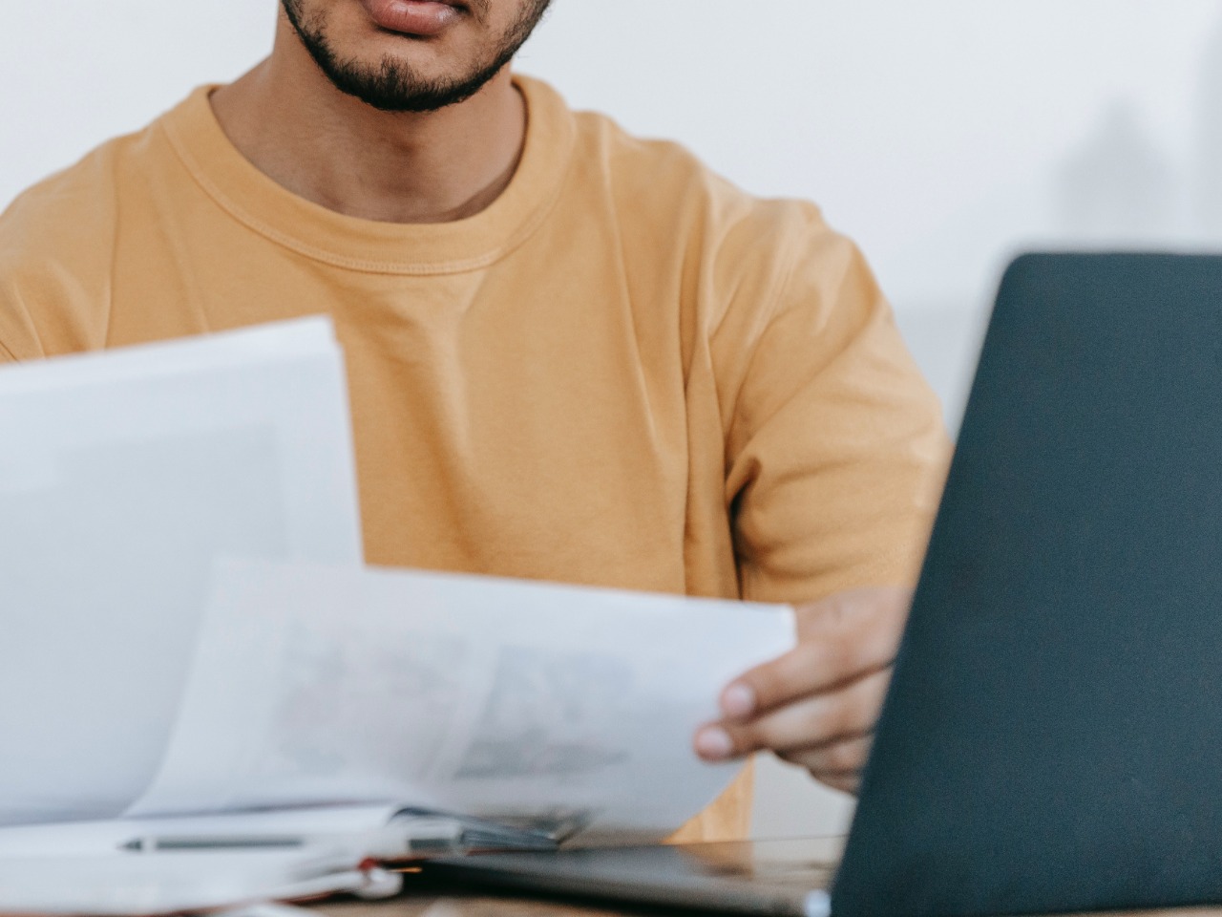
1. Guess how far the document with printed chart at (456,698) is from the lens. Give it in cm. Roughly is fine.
About 97 cm.
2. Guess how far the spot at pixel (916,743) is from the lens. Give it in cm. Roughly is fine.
About 85 cm.
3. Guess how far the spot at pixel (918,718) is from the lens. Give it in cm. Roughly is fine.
About 85 cm.
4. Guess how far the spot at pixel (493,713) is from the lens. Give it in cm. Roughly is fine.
About 97 cm.
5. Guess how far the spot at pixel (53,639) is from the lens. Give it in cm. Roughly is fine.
About 99 cm.
